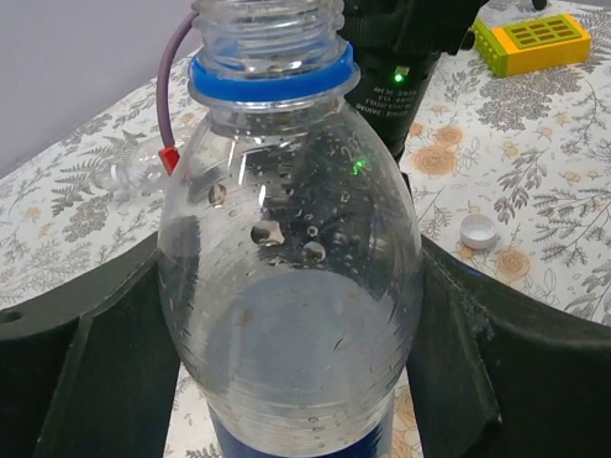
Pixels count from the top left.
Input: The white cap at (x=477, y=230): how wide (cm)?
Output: 3.0 centimeters
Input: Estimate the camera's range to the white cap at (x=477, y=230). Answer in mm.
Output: 435 millimeters
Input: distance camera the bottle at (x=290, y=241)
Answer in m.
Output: 0.086 meters
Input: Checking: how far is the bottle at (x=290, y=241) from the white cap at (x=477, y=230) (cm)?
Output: 38.7 centimeters
